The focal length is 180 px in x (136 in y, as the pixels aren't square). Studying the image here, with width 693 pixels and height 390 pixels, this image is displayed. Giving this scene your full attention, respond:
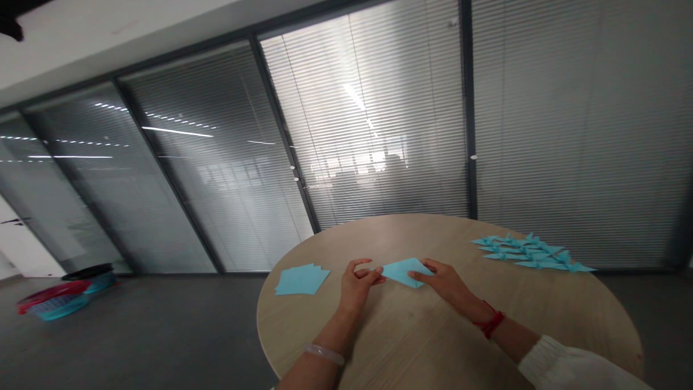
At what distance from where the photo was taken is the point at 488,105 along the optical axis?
928mm

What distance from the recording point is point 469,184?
1083mm

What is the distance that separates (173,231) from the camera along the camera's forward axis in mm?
2123

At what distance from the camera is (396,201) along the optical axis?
4.353 ft

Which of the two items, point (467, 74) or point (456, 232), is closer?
point (456, 232)

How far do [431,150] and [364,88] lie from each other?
615 mm

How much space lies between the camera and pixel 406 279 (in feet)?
1.202

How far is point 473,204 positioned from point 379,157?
726 millimetres

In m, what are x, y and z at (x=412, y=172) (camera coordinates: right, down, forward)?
(0.427, -0.195, 1.136)

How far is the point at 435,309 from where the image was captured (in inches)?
14.07

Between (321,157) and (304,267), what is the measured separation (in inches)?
35.74

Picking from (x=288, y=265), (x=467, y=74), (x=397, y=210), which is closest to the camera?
(x=288, y=265)

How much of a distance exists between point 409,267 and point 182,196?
2.122 meters

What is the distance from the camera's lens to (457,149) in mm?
1032

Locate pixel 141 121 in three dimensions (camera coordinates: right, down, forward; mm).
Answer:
(-1590, -762, 1516)

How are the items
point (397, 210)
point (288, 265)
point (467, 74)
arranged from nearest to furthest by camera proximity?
point (288, 265) < point (467, 74) < point (397, 210)

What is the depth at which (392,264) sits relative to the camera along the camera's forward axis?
387 millimetres

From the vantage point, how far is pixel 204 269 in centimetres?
205.0

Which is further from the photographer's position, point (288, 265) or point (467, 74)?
point (467, 74)

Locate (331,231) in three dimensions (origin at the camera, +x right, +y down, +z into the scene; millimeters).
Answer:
(-67, 231, 868)

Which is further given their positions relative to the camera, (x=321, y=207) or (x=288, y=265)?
(x=321, y=207)

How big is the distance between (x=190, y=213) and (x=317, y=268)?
1.797 m

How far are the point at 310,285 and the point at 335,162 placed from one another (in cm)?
92.0
